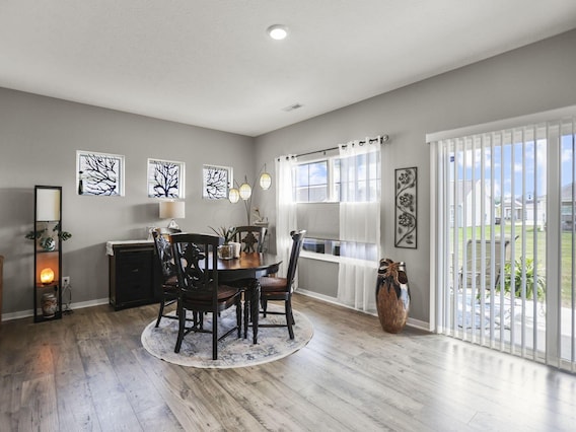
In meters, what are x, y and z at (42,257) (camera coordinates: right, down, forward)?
(-3.07, 0.51, 3.80)

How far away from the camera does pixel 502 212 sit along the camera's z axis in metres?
2.95

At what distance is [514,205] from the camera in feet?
9.46

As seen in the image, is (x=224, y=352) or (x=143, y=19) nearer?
(x=143, y=19)

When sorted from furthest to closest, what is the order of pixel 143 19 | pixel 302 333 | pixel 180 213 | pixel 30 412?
pixel 180 213, pixel 302 333, pixel 143 19, pixel 30 412

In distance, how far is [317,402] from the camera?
7.04 ft

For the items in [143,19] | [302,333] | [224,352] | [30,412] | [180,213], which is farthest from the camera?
[180,213]

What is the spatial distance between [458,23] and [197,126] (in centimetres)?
403

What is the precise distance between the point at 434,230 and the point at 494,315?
947 mm

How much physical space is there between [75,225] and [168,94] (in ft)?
7.06

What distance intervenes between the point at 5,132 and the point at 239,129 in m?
3.24

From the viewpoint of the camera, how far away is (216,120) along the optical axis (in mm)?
5001

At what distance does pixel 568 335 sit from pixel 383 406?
177 centimetres

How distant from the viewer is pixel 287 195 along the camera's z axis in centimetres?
527

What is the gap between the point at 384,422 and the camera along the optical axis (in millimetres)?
1943

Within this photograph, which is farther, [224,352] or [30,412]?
[224,352]

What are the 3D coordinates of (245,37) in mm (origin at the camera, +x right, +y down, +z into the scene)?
(-359, -1516, 2642)

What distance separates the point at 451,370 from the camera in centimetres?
261

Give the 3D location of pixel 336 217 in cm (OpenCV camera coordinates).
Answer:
(70, 2, 459)

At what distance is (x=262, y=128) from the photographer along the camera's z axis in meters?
5.53

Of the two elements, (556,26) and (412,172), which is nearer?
(556,26)

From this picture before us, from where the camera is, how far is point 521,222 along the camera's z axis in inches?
112

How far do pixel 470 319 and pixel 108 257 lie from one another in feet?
14.9
